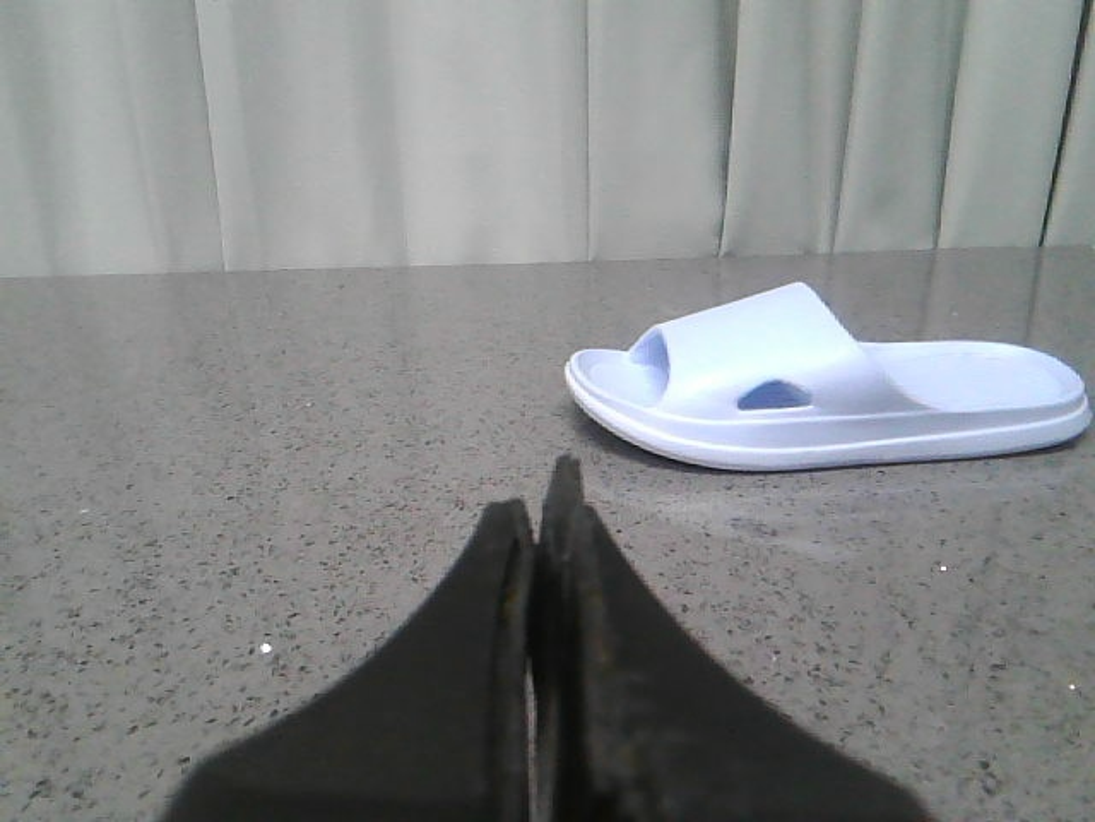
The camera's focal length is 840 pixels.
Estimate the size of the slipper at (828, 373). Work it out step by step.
Actual size ≈ 22.8 cm
Opposite edges: (571, 390), (1054, 359)
Size in pixels = √((1054 − 571)² + (390 − 359)²) = 484 px
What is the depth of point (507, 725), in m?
0.072
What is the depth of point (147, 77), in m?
0.666
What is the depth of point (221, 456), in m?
0.386
